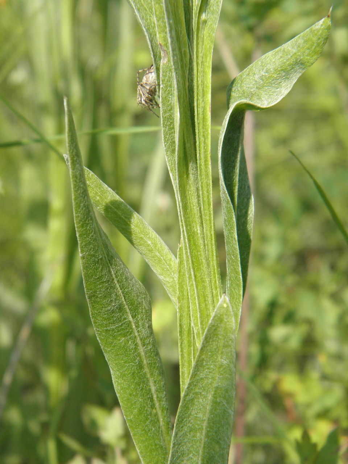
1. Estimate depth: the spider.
0.145m.
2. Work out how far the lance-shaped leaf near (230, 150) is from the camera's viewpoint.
0.127m.
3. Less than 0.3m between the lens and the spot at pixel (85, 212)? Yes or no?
Yes.
